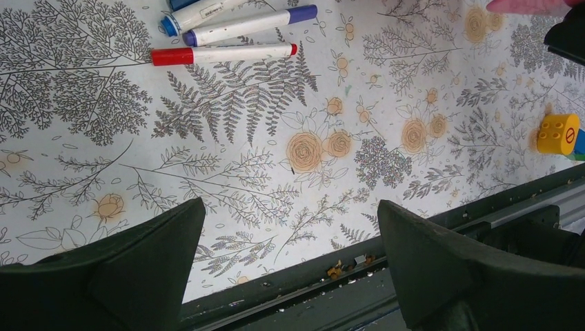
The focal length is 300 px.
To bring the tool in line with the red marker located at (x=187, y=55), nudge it left.
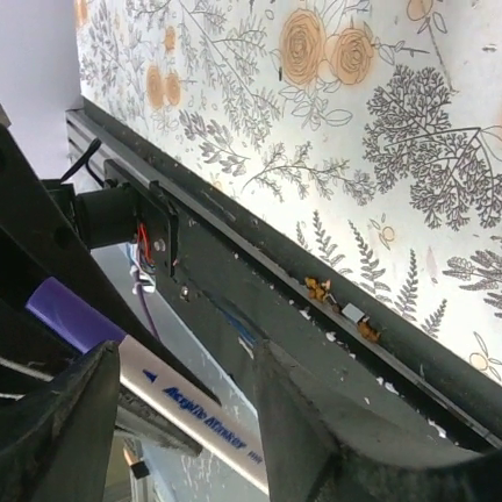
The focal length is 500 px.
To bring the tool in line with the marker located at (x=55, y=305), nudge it left.
